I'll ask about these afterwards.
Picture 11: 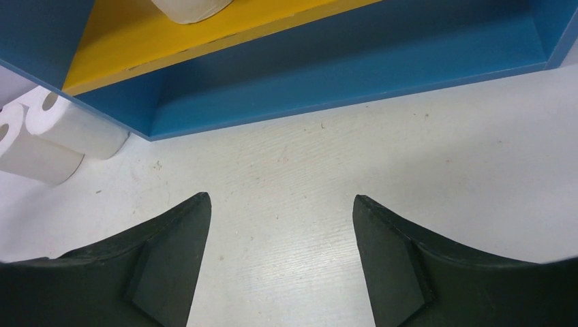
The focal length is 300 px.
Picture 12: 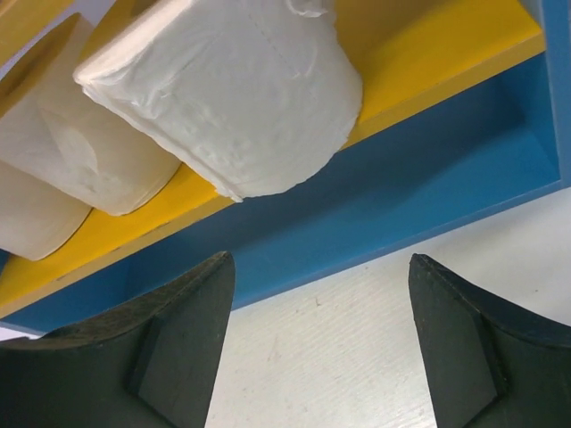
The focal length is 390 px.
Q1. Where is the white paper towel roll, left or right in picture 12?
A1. left

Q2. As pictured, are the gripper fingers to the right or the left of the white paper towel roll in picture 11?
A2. right

